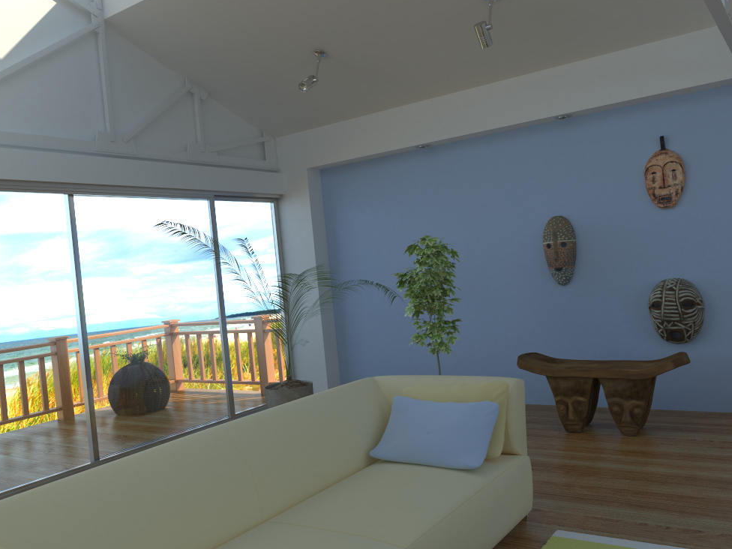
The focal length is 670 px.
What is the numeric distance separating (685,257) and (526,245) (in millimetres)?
1147

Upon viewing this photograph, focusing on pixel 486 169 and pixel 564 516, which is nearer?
pixel 564 516

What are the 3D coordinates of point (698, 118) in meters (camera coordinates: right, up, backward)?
(2.27, 1.06, -4.55)

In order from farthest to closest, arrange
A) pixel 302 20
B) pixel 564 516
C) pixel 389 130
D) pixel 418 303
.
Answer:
pixel 389 130
pixel 302 20
pixel 418 303
pixel 564 516

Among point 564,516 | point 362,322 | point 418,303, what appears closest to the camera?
point 564,516

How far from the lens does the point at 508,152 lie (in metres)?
5.33

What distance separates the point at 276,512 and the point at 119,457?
2.71m

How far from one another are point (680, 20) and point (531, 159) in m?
1.40

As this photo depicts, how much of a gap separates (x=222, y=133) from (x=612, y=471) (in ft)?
13.8

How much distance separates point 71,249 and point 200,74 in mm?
1858

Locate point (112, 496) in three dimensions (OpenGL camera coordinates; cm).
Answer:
(-79, -69, -207)

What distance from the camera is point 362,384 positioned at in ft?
11.0

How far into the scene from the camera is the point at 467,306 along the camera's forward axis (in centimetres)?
562

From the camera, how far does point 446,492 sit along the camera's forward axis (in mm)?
2508

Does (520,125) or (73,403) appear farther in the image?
(520,125)

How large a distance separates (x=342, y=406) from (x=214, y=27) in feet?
10.5

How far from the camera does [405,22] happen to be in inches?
181

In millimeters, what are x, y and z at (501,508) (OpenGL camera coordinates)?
(543, -936, -2672)

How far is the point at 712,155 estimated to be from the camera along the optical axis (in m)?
4.52

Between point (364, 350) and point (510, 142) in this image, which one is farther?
point (364, 350)

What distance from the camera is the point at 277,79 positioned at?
5454 millimetres

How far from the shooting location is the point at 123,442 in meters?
4.85

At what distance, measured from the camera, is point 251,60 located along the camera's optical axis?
206 inches
